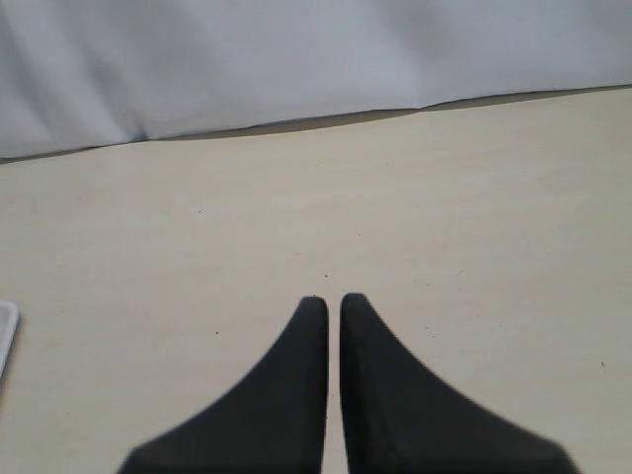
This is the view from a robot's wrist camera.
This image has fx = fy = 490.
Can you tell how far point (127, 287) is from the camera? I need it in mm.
about 445 millimetres
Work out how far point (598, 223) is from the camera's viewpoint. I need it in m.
about 0.425 metres
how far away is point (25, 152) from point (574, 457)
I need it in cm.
about 77.2 centimetres
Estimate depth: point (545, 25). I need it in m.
about 0.605 metres
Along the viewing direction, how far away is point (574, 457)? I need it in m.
about 0.266 metres
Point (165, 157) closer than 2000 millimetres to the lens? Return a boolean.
true
